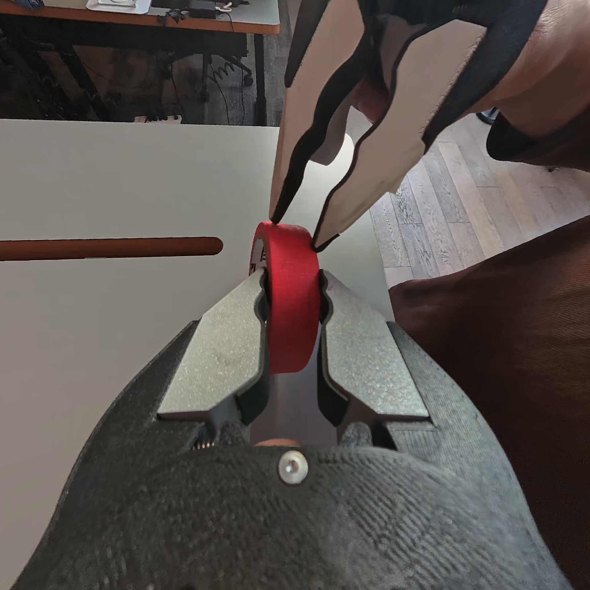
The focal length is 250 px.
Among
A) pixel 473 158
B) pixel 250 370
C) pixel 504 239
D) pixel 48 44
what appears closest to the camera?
pixel 250 370

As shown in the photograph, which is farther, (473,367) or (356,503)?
(473,367)

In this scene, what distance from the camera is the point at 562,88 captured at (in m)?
0.18

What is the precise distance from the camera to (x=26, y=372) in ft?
0.59

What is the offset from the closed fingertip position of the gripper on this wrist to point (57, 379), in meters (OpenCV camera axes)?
(-0.173, 0.077, 0.028)

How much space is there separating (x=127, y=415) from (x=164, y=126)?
33.5 centimetres

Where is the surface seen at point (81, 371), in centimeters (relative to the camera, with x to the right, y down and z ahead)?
(-15.9, 5.7, 18.4)

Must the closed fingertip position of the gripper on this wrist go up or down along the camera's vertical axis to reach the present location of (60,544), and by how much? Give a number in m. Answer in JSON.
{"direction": "down", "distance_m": 0.059}

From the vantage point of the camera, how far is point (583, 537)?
0.12 meters

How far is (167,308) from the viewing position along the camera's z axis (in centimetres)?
20.8

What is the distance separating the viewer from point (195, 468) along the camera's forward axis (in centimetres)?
5.0

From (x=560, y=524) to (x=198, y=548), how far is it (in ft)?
0.64

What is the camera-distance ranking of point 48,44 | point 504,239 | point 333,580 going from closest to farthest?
point 333,580, point 48,44, point 504,239

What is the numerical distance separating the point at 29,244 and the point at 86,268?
0.192ft

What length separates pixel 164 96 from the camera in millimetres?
1820

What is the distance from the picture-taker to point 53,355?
0.611ft

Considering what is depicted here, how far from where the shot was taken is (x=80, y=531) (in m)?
0.04

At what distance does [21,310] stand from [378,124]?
282mm

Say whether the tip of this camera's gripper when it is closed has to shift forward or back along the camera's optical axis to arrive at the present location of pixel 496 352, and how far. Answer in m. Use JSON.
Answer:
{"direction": "forward", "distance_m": 0.029}

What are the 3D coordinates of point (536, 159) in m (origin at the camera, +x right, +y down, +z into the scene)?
(0.226, -0.127, 0.232)

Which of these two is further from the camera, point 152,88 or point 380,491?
point 152,88

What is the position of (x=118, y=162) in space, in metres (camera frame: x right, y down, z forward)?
(-0.186, -0.140, 0.261)

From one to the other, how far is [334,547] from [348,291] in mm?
84

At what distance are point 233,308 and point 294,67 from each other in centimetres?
11.9

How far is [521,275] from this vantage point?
191 millimetres

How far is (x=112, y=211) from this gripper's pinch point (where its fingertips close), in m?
0.20

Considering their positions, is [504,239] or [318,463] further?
[504,239]
